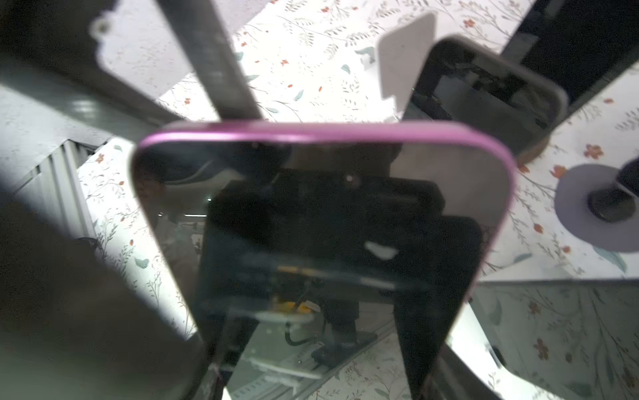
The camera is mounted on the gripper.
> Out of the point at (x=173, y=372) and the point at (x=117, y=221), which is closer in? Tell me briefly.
The point at (x=173, y=372) is closer to the camera.
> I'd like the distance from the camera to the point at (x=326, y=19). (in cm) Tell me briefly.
Depth: 37.4 cm.
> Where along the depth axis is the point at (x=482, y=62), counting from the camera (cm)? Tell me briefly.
It's about 11.0 cm away.
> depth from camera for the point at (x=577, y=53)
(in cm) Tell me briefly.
Somewhere near 15.4 cm.
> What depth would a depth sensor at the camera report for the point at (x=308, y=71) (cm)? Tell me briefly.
Roughly 35.2 cm.
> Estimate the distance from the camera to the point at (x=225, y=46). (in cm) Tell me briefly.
I'd estimate 5.2 cm.
